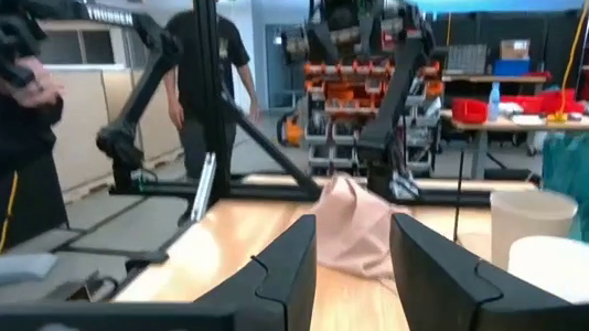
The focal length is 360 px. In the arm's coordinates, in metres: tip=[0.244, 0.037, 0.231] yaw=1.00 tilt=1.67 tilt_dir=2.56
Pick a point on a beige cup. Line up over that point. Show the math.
Beige cup: at (550, 205)
Where the gripper would land: below the picture
Error right in the picture ≈ 0.242 m
Error up in the picture ≈ 0.261 m
Picture right, in the arm's axes = (cos(yaw), sin(yaw)) = (cos(1.00), sin(1.00)) = (0.540, 0.841)
Picture up, in the arm's axes = (-sin(yaw), cos(yaw)) = (-0.841, 0.540)
Move = error right × picture right + error up × picture up = 0.242 × (0.540, 0.841) + 0.261 × (-0.841, 0.540) = (-0.089, 0.344) m
New position = tip + move = (0.244, 0.037) + (-0.089, 0.344) = (0.155, 0.381) m
Length of the move = √((-0.089)² + 0.344²) = 0.355 m
Lined up already (within 0.02 m)? 0.355 ≥ 0.02, so no
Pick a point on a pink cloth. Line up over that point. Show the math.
Pink cloth: at (352, 211)
Where the gripper would land: below the picture
Error right in the picture ≈ 0.038 m
Error up in the picture ≈ 0.406 m
Picture right, in the arm's axes = (cos(yaw), sin(yaw)) = (cos(1.00), sin(1.00)) = (0.540, 0.841)
Picture up, in the arm's axes = (-sin(yaw), cos(yaw)) = (-0.841, 0.540)
Move = error right × picture right + error up × picture up = 0.038 × (0.540, 0.841) + 0.406 × (-0.841, 0.540) = (-0.321, 0.251) m
New position = tip + move = (0.244, 0.037) + (-0.321, 0.251) = (-0.077, 0.288) m
Length of the move = √((-0.321)² + 0.251²) = 0.407 m
Lined up already (within 0.02 m)? 0.407 ≥ 0.02, so no
